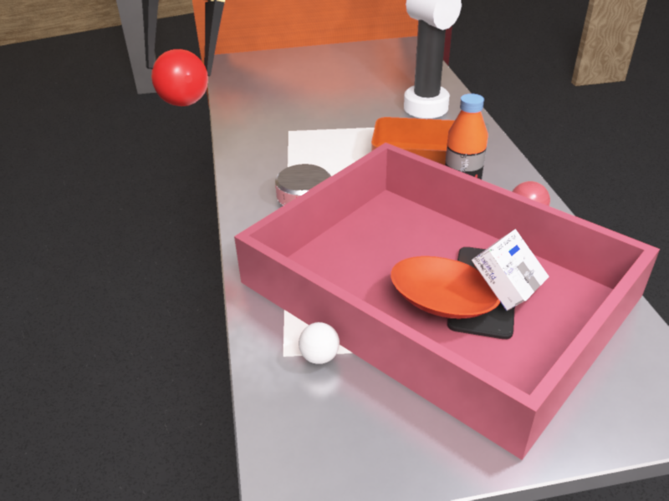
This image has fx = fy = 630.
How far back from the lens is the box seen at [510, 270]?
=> Approx. 28.3 inches
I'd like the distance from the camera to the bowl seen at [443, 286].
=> Approx. 30.5 inches
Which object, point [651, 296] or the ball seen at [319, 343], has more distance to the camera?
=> Point [651, 296]
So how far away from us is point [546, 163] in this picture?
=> Approx. 90.9 inches
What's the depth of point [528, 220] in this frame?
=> Approx. 32.3 inches
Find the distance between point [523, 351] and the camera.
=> Approx. 27.9 inches
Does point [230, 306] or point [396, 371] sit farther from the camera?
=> Point [230, 306]
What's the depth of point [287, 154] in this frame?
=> Approx. 42.3 inches
